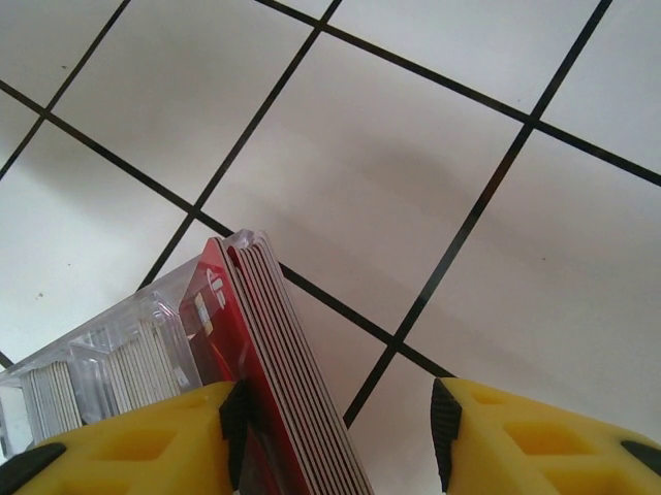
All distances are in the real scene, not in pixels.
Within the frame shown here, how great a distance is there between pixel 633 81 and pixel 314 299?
146 millimetres

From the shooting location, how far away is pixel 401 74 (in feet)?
0.556

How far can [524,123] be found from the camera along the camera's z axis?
15.7cm

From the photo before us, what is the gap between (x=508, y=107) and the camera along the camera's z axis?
0.521 ft

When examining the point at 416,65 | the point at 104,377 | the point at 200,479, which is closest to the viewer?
the point at 200,479

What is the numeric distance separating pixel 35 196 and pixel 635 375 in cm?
25.6

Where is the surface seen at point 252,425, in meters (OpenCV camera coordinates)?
(-0.017, 0.039, 0.091)

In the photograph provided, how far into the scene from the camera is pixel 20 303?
0.594 feet

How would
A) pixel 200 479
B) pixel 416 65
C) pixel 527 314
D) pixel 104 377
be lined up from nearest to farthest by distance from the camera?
pixel 200 479
pixel 104 377
pixel 527 314
pixel 416 65

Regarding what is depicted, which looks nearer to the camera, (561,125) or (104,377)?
(104,377)

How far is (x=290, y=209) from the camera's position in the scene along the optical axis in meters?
0.167

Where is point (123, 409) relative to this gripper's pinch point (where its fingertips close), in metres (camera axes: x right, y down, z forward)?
(-0.052, 0.004, 0.005)

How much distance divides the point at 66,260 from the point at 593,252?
0.705ft

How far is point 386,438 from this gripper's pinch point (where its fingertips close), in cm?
6.3

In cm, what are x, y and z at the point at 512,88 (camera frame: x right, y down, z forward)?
(7.2, -6.5, 16.0)

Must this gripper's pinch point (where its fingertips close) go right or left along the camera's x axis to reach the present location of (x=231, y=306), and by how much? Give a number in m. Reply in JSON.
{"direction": "left", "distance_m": 0.023}

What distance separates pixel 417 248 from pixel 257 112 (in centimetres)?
9.1

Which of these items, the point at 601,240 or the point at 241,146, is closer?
the point at 601,240

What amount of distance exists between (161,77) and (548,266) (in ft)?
0.611

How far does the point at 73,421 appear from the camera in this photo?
0.108 metres

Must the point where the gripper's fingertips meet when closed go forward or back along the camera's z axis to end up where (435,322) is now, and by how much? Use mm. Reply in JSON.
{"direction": "forward", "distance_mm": 56}

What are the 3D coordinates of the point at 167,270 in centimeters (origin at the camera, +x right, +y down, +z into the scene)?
(-6.8, 0.8, 17.1)

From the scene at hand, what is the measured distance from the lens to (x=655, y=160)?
0.478 ft

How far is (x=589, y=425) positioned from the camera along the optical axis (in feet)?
0.219

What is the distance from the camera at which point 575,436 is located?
6.5 centimetres

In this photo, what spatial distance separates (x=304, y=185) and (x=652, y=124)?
13.2 centimetres

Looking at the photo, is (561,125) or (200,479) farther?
(561,125)
